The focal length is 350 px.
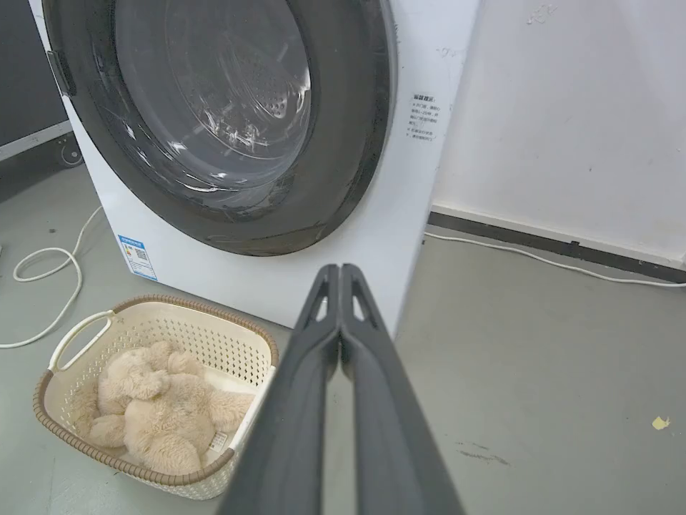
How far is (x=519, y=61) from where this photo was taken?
2.486ft

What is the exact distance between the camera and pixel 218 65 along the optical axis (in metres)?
0.459

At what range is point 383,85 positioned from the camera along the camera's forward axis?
33.6cm

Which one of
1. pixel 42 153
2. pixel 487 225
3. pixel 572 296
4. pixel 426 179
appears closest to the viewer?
pixel 426 179

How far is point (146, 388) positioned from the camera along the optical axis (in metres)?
0.473

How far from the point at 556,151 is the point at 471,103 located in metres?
0.231

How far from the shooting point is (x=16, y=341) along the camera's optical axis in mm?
664

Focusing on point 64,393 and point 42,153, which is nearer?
point 64,393

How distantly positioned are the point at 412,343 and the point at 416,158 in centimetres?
44.2

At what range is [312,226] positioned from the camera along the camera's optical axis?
461 millimetres

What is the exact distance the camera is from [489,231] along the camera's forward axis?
3.323 feet

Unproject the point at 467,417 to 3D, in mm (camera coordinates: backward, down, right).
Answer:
(-621, 280, 218)

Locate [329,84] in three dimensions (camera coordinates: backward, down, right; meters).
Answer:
(-0.365, -0.182, -0.014)

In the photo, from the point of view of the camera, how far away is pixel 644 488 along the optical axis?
54.2 cm

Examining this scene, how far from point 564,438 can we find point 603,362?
22.1 centimetres

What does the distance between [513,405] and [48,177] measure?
1564mm

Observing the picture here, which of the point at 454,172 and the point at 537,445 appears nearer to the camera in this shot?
the point at 537,445

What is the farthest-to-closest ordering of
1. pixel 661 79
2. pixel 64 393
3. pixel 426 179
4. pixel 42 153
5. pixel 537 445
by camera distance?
pixel 42 153 → pixel 661 79 → pixel 537 445 → pixel 64 393 → pixel 426 179

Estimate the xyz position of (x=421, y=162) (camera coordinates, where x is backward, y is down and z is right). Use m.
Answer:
(-0.408, -0.111, 0.091)

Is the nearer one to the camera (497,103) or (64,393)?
(64,393)

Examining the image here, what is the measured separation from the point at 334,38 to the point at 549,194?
78.0 cm

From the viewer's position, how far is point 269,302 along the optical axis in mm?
670

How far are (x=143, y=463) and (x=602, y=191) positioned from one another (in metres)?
1.079
